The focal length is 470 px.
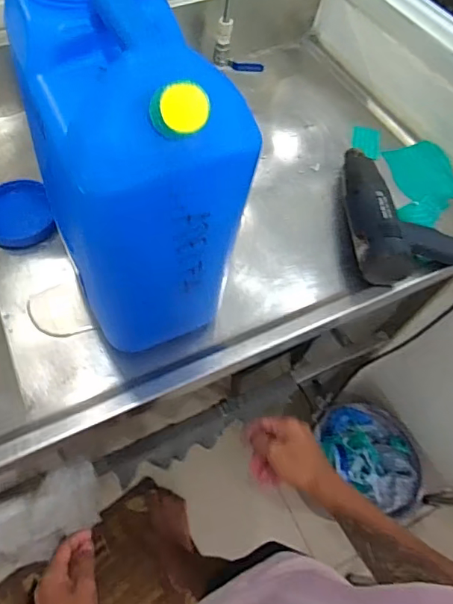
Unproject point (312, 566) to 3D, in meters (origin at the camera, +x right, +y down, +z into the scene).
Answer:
(0.100, 0.323, 0.672)

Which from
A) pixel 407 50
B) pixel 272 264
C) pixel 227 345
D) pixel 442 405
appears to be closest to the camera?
pixel 227 345

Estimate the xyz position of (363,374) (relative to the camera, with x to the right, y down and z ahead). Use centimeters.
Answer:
(35.8, 17.9, 137.8)

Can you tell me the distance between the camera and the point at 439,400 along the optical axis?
115.8 cm

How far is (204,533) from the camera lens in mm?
1443

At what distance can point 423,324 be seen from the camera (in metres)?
1.04

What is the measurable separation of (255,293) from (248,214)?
0.14 meters

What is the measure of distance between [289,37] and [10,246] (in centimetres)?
76.5

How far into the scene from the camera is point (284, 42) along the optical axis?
100.4cm

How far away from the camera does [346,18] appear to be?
35.90 inches

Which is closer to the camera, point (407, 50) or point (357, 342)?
point (407, 50)

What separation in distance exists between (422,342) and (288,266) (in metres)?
0.51

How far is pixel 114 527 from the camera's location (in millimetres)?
1331

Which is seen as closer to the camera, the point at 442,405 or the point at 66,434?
the point at 66,434

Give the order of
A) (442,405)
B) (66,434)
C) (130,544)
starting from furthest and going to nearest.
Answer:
(130,544) > (442,405) > (66,434)

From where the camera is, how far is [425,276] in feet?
2.46

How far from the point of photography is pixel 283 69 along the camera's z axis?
1.01 m

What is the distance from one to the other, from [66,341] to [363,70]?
783 millimetres

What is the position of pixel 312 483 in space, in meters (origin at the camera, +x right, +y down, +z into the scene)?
(0.093, 0.202, 0.600)

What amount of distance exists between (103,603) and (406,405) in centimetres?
88.8

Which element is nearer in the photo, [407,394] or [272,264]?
[272,264]

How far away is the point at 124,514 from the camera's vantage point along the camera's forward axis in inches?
52.83

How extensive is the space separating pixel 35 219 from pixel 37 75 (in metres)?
0.32
